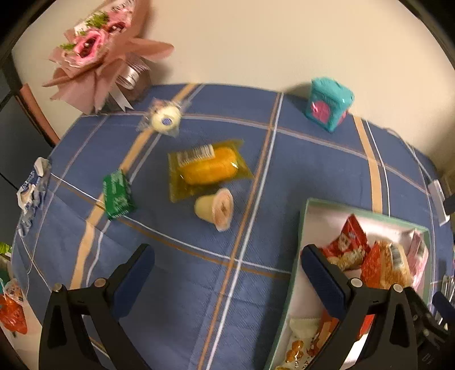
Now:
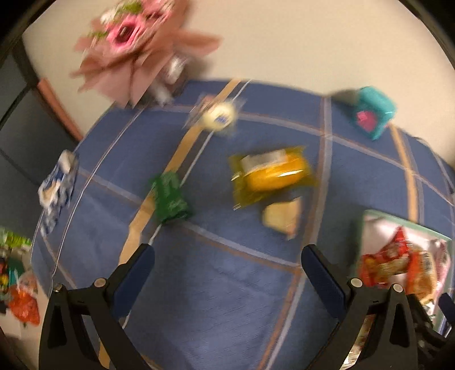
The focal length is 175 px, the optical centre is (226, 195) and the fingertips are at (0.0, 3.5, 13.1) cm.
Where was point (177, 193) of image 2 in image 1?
[122, 190]
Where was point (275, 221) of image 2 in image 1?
[204, 213]
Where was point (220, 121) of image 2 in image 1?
[166, 123]
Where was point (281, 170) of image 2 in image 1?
[210, 164]
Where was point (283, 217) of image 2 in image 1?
[211, 208]
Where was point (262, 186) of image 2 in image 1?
[193, 180]
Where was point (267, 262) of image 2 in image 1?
[197, 254]
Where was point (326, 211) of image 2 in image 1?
[264, 203]
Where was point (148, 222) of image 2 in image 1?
[100, 218]
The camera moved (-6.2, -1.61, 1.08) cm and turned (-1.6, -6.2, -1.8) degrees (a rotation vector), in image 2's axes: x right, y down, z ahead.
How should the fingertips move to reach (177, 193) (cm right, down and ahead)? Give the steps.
Match in image 1: (122, 190)
Lens distortion: too large to triangulate
Estimated depth ≈ 22.6 cm
Right of the camera ≈ -6.6 cm
Down from the camera ≈ -0.3 cm
Offset = (right, down, depth) - fingertips = (-6.6, -0.3, 22.6) - (0.0, 3.5, 13.1) = (-6.6, -3.8, 9.5) cm
Between the fingers? no
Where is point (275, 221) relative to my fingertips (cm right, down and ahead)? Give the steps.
Match in image 1: (204, 213)
Lens distortion: small
Corrected for the turn = (204, 213) rotated by (1.6, 6.2, 1.8) degrees = (223, 208)
Shift in x = 223 - 275 = -52 px
Pixels from centre = 223 - 226 = -3 px
Depth = (focal length × move right - pixels from centre × move ahead) / shift = (175 × (-6.2) - (-3) × 1.08) / (-52) = (-1085 - (-3.24)) / (-52) = -1081.76 / (-52) = 20.8 cm
Right of the camera = (x - centre x) × depth / focal length = (275 - 226) × 20.8 / 175 = 5.8 cm
Down from the camera = (y - centre y) × depth / focal length = (221 - 195) × 20.8 / 175 = 3.1 cm
Offset = (right, down, depth) - fingertips = (5.8, 3.1, 20.8) - (0.0, 3.5, 13.1) = (5.8, -0.4, 7.7) cm
Between the fingers? no
